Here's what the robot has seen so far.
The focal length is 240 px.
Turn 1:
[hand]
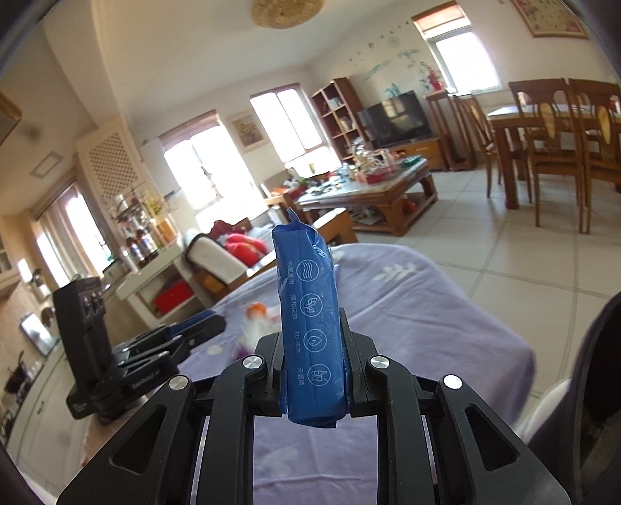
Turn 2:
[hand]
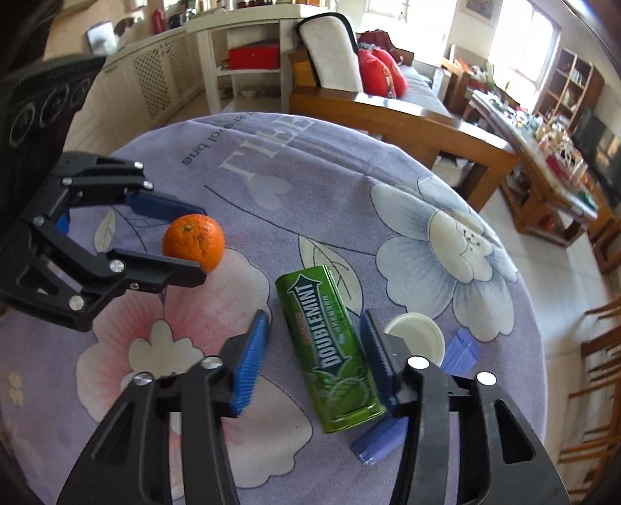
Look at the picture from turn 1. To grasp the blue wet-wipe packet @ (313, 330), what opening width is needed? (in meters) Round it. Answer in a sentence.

I'd say 0.02 m.

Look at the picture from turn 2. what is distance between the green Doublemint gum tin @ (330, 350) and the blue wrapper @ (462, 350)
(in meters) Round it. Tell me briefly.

Estimated: 0.09 m.

